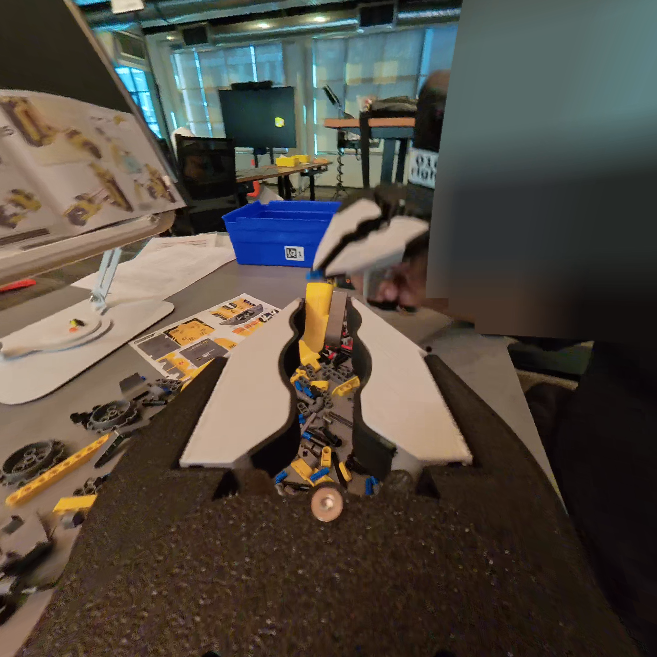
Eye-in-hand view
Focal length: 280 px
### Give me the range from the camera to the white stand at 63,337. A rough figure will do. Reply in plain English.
Its depth is about 361 mm.

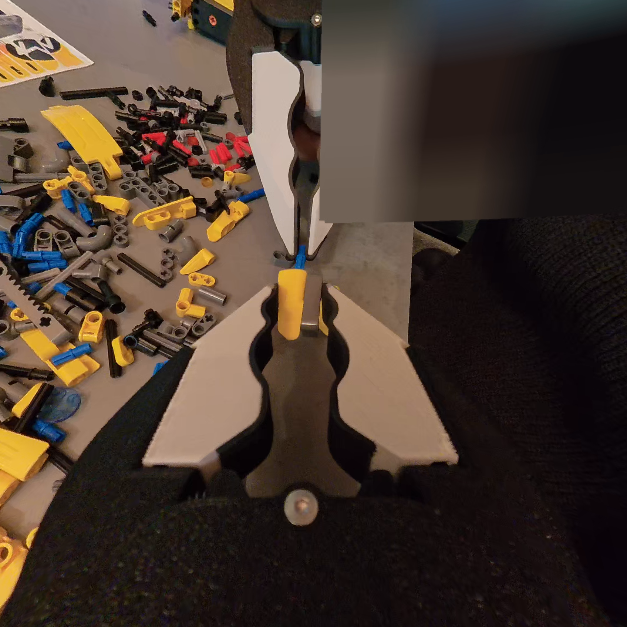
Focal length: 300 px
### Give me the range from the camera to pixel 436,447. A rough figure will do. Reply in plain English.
Its depth is about 66 mm.

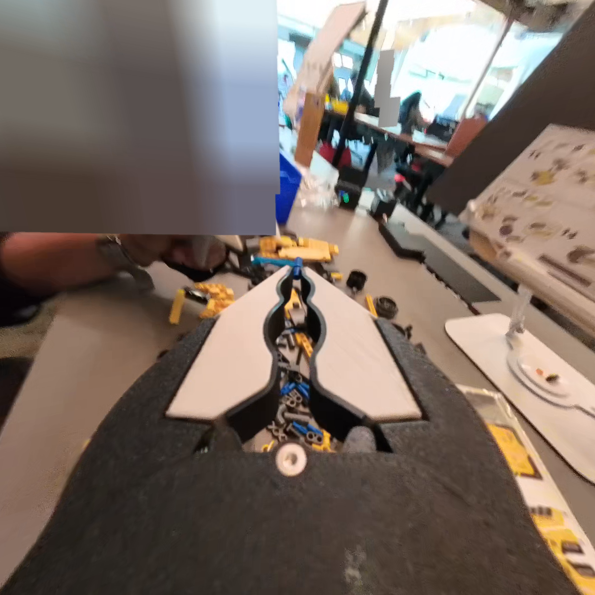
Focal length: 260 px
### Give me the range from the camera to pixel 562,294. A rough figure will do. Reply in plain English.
Its depth is about 251 mm.

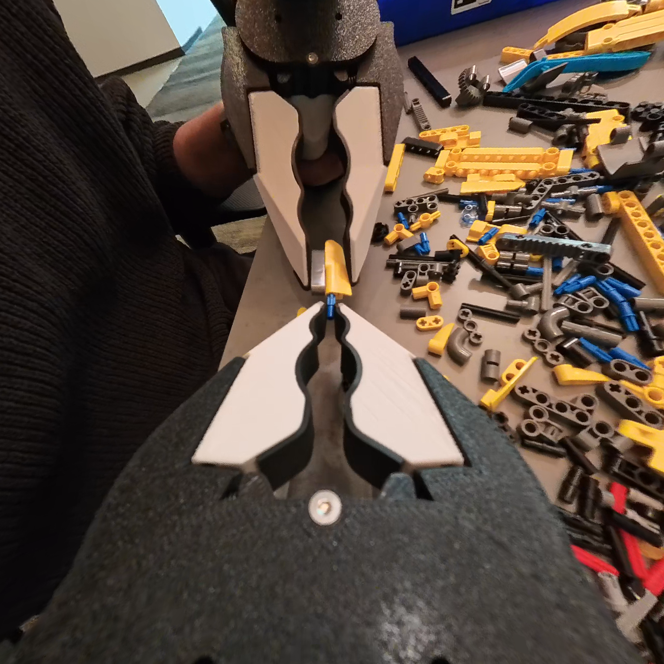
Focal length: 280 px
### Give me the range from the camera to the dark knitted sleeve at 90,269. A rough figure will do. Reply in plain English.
Its depth is about 188 mm.

